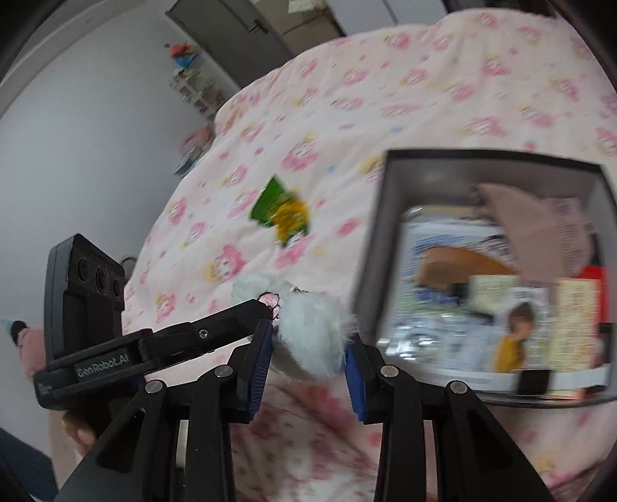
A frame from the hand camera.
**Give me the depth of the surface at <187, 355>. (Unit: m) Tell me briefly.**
Somewhere near 0.099 m.

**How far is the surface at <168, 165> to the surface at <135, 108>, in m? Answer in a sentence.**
They're about 0.722 m apart.

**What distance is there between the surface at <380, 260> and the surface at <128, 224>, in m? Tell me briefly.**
2.173 m

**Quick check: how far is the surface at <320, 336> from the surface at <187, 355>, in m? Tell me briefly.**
approx 0.065 m

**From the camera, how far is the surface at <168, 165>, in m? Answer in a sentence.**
I'd say 1.851 m.

